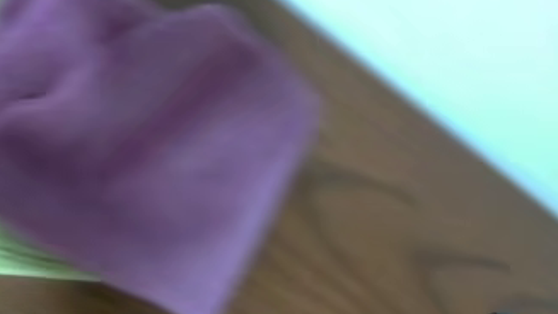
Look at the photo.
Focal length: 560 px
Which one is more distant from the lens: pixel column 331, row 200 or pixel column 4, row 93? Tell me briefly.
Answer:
Pixel column 331, row 200 is the more distant one.
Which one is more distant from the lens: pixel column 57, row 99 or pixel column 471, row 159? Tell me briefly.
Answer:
Pixel column 471, row 159 is the more distant one.
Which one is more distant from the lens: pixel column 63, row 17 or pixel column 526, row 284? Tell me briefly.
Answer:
Pixel column 526, row 284 is the more distant one.
